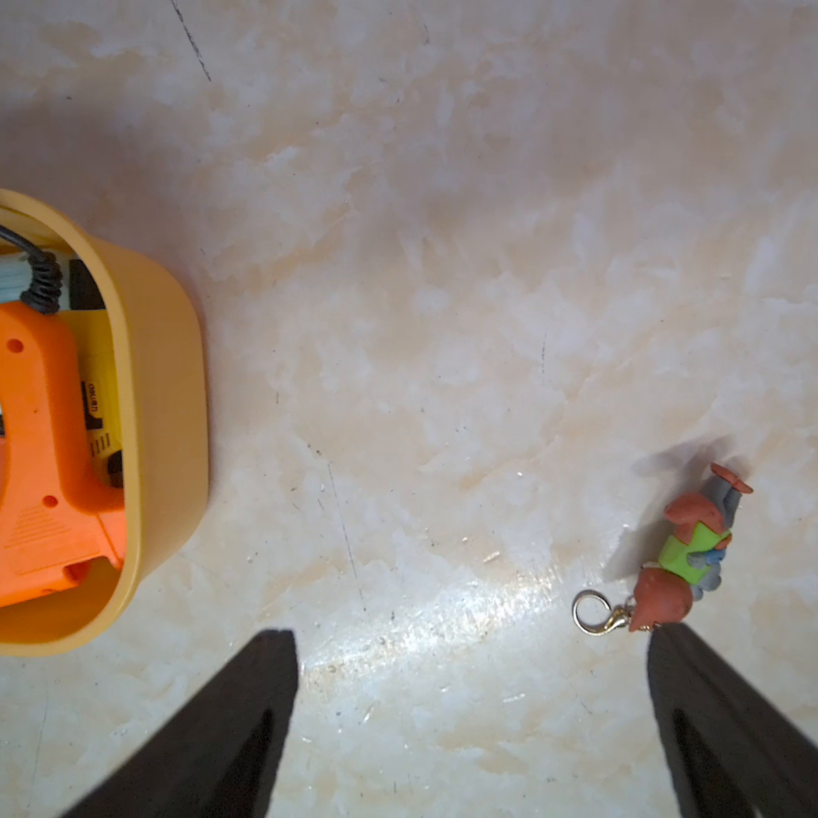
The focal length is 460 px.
<question>What's the remaining forward stroke to the orange glue gun? (in millimeters) Answer in JSON.</question>
<answer>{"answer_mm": 80}</answer>
<question>Tell me if the tool tip is pointed at the fox keychain with no more than 50 mm of miss. Answer in JSON.</question>
<answer>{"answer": false}</answer>
<question>depth of the fox keychain
(in millimeters) Answer in JSON.</question>
<answer>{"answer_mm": 215}</answer>
<question>Operator question: is the orange glue gun to the gripper's left in this view? Answer in JSON.</question>
<answer>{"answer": true}</answer>
